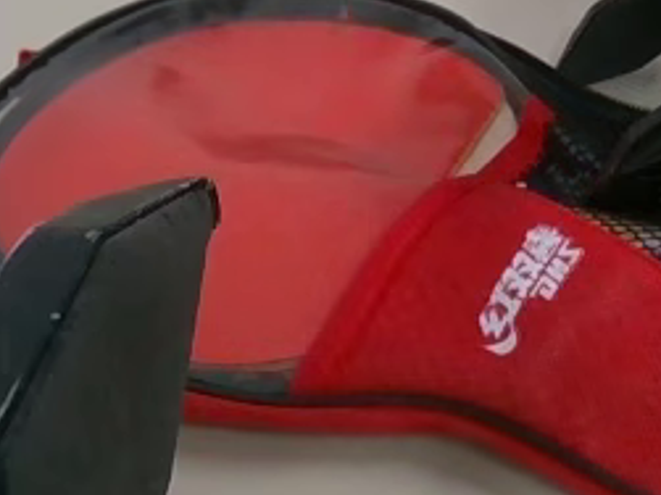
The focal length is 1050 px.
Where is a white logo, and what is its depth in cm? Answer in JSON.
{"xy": [528, 277], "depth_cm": 26.2}
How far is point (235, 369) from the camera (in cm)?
26.8
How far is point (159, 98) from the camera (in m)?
0.361
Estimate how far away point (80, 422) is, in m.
0.069
